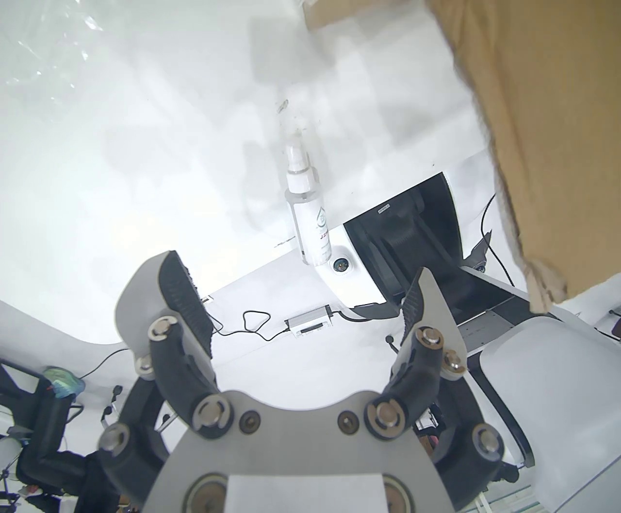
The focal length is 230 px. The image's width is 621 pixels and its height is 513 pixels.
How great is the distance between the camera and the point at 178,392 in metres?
0.068

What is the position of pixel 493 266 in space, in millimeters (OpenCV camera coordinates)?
(1190, 49, 1388)

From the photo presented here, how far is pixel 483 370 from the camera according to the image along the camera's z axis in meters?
0.352

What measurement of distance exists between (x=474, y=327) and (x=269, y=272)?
0.843 metres

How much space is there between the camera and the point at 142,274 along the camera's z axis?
9.6 cm

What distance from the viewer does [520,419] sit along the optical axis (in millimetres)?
288

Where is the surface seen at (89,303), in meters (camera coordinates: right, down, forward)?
(-0.291, 0.061, 0.300)

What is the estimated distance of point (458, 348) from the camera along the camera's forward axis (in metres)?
0.086

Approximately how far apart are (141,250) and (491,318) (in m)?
0.809

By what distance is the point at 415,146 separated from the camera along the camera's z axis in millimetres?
252

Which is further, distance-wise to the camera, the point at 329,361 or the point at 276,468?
the point at 329,361

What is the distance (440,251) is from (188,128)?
2.412ft

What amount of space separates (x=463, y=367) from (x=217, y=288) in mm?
305

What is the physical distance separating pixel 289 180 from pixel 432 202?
64.8 centimetres

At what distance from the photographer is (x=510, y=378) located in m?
0.321

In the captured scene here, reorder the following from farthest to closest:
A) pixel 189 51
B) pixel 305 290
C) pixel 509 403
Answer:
pixel 305 290, pixel 509 403, pixel 189 51

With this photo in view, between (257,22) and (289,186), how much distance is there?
129 millimetres

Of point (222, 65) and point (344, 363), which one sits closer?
point (222, 65)

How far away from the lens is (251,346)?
1454mm

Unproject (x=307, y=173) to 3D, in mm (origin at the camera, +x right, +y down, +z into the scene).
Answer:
(5, -81, 219)

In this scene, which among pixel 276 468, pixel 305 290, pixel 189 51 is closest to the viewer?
pixel 276 468

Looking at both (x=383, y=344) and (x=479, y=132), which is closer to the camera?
(x=479, y=132)

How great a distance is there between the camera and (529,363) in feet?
1.034
